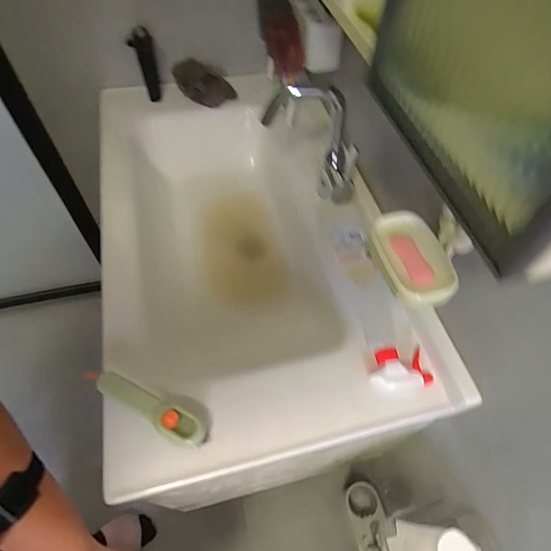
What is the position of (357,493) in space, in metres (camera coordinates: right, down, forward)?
(0.236, 0.626, 1.106)

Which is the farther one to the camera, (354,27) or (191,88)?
(191,88)

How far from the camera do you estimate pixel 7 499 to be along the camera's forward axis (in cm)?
37.2

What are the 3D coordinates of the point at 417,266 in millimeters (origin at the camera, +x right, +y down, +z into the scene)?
(187, -12, 507)

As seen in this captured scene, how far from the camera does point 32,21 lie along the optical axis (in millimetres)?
784

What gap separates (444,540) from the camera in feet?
1.785

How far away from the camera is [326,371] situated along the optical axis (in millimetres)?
568

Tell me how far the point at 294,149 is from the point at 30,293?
1265mm

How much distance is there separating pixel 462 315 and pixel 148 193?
0.849 m

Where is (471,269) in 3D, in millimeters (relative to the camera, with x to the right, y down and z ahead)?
(265, -8, 522)

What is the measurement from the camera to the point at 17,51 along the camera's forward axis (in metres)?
0.858

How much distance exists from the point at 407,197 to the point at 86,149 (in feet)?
2.831

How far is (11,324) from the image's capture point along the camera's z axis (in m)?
1.525

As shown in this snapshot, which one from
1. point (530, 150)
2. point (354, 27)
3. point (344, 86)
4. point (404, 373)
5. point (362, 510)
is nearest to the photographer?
point (530, 150)

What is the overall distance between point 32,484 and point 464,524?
0.599 metres

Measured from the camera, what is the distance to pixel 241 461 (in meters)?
0.501

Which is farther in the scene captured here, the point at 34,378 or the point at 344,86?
the point at 34,378

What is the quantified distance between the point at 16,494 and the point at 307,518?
1.160 meters

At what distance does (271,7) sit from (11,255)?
123.7 cm

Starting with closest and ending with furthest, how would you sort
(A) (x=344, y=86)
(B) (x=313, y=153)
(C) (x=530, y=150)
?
(C) (x=530, y=150), (A) (x=344, y=86), (B) (x=313, y=153)

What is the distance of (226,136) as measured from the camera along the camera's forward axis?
0.923 meters

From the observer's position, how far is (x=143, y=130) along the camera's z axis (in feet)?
3.276
